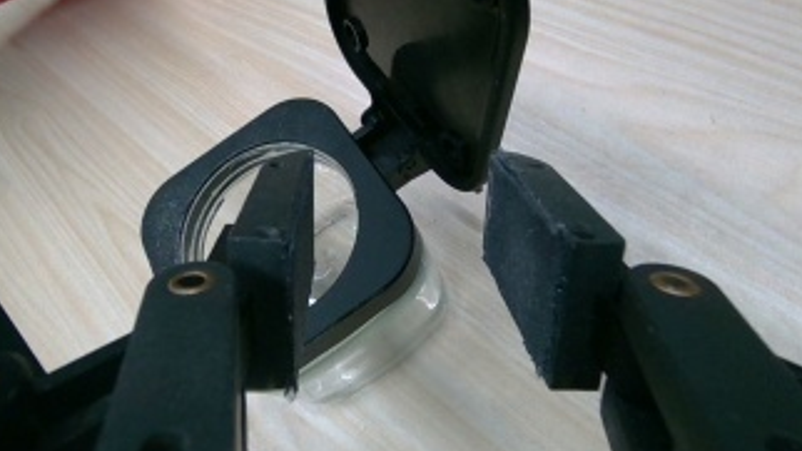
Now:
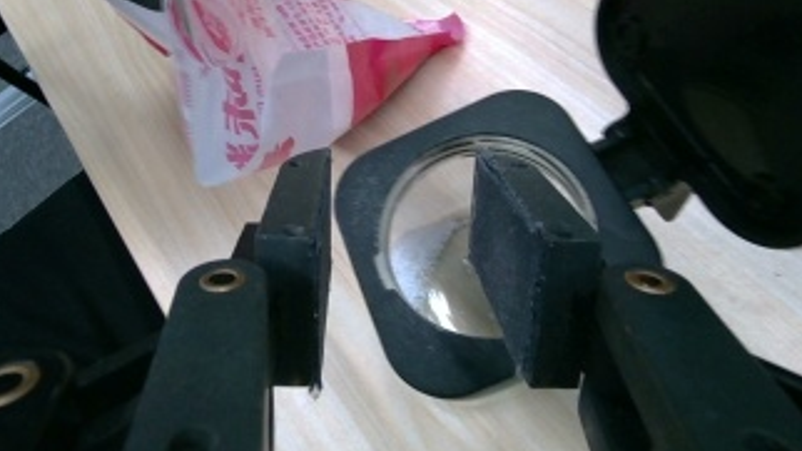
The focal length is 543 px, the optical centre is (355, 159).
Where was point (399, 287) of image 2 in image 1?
hidden
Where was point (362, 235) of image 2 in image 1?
[164, 255]
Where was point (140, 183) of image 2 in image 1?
[21, 256]
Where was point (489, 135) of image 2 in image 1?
[270, 144]
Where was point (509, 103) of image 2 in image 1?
[285, 111]
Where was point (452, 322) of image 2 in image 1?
hidden
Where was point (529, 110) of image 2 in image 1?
[301, 115]
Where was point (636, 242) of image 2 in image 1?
[391, 212]
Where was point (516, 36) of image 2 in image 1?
hidden
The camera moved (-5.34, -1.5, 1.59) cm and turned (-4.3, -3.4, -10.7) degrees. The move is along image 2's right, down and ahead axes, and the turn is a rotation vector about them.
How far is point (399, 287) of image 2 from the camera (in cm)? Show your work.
Match in image 1: hidden, so can't triangulate
Depth ≈ 14.8 cm
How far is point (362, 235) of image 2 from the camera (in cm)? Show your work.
Match in image 1: (164, 255)
Lens distortion: small
With the camera's turn undone = (164, 255) rotated by (4.3, 3.4, 10.7) degrees = (190, 179)
Parallax in x = 190 − 362 = -172 px
Pixels from centre = 190 − 355 = -165 px
Depth = (focal length × move right − pixels from centre × move ahead) / parallax = (543 × (-5.34) − (-165) × 1.59) / (-172) = (-2899.62 − (-262.35)) / (-172) = -2637.27 / (-172) = 15.3 cm
